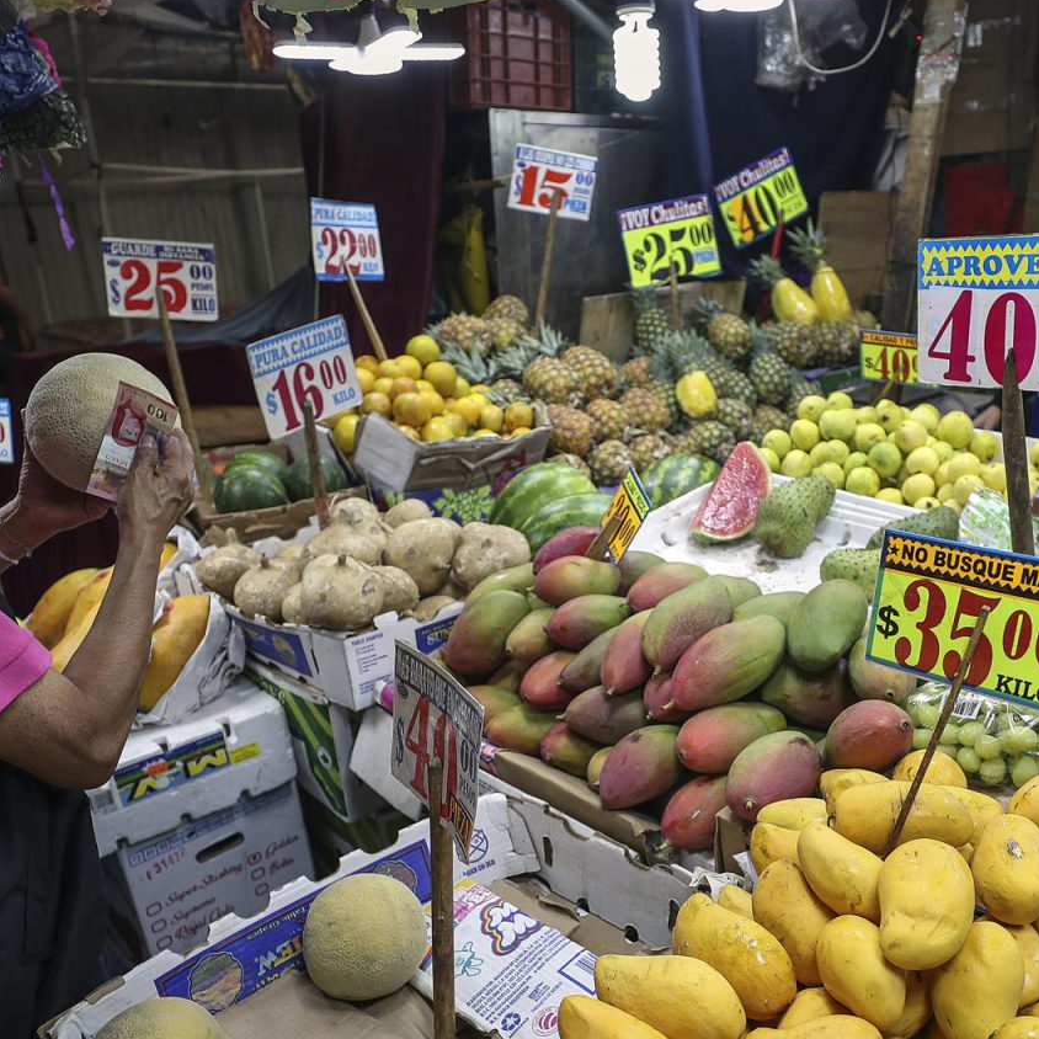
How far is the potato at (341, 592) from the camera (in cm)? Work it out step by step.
Edge pixels: (299, 594), (385, 594)
Actual span: about 24.5 cm
Apparent span = 385 - 299 = 86 px
Focal length: about 920 px
Depth = focal length * actual span / apparent span = 920 * 24.5 / 86 = 262.1 cm
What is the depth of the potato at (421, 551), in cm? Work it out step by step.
Edge pixels: (430, 515), (430, 595)
Actual span: about 25.7 cm
Apparent span = 595 - 515 = 80 px
Depth = focal length * actual span / apparent span = 920 * 25.7 / 80 = 295.6 cm
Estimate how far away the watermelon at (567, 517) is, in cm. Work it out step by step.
Edge pixels: (519, 528), (608, 506)
Actual span: about 32.1 cm
Apparent span = sqrt((608 - 519)^2 + (528 - 506)^2) = 92 px
Depth = focal length * actual span / apparent span = 920 * 32.1 / 92 = 321.0 cm
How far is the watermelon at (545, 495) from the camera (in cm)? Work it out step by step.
Edge pixels: (487, 519), (585, 471)
Actual span: about 41.0 cm
Apparent span = sqrt((585 - 487)^2 + (519 - 471)^2) = 109 px
Depth = focal length * actual span / apparent span = 920 * 41.0 / 109 = 346.1 cm
